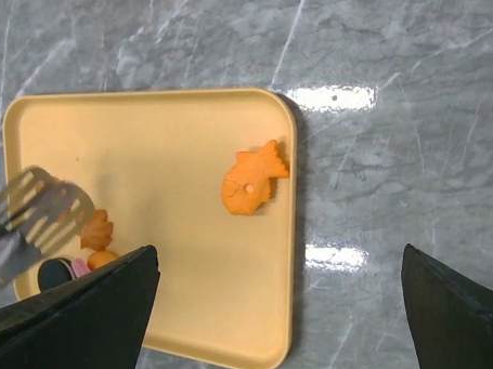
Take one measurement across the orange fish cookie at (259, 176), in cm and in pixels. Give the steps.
Physical size ~ 5.2 cm
Endpoints: (221, 192), (285, 166)
Size in pixels = sqrt((285 - 221)**2 + (192 - 166)**2) = 69 px
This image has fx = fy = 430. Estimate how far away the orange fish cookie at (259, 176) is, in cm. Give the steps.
Depth = focal length * physical size / size in pixels = 430 * 5.2 / 69 = 32.4 cm
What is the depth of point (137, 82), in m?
0.36
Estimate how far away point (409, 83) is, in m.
0.28
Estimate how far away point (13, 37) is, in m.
0.41
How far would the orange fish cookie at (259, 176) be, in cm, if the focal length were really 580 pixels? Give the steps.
Depth = focal length * physical size / size in pixels = 580 * 5.2 / 69 = 43.7 cm
